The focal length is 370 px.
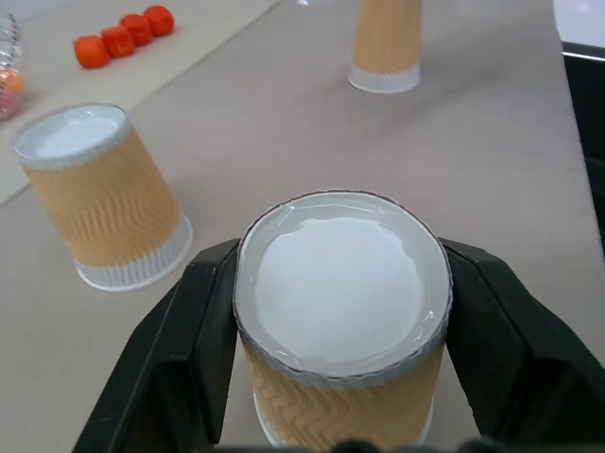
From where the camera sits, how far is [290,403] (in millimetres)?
82

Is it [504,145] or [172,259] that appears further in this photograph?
[504,145]

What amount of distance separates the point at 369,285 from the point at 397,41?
312mm

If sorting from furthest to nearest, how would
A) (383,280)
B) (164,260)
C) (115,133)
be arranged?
(164,260) → (115,133) → (383,280)

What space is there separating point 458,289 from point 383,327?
0.021 meters

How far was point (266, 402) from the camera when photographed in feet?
0.312

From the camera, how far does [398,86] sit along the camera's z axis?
13.98 inches

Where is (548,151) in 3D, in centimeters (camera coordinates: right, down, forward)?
(18.6, -5.8, 28.0)

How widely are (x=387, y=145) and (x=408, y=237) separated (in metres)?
0.220

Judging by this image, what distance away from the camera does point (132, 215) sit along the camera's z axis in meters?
0.193

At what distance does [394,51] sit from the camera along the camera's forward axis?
336 millimetres

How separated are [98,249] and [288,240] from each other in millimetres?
143

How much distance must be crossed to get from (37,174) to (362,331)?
0.542ft

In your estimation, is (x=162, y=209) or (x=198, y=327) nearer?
(x=198, y=327)

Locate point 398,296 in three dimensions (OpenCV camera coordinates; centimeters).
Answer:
(2.1, 1.5, 8.3)

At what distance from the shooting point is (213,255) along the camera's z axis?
89 millimetres

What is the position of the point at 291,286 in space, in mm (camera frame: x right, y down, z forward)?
(-2, 13, 86)

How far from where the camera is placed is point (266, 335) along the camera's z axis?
7.8 centimetres

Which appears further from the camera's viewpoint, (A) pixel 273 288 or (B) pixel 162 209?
(B) pixel 162 209

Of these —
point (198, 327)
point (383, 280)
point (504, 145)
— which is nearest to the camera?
point (198, 327)

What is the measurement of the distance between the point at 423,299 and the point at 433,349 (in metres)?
0.011

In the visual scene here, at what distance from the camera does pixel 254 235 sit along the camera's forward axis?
0.095 metres

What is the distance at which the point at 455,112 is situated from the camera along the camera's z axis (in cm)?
32.7
